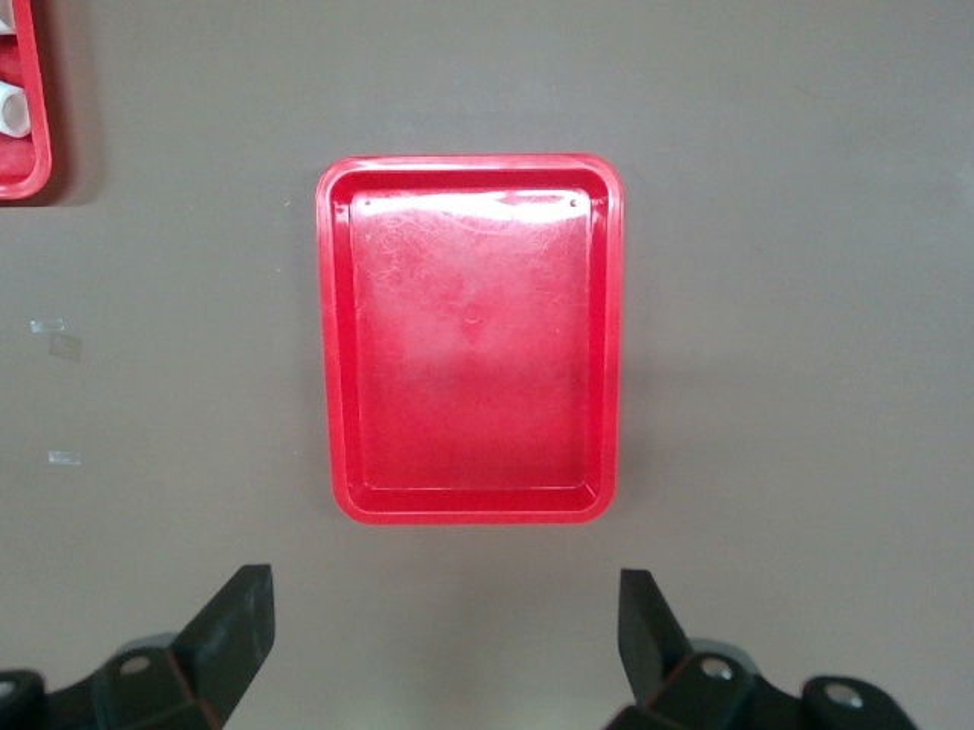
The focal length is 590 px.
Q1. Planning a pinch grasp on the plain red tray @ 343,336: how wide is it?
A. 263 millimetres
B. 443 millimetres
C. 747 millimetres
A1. A

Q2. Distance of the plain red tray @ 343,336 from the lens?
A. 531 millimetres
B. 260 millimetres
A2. A

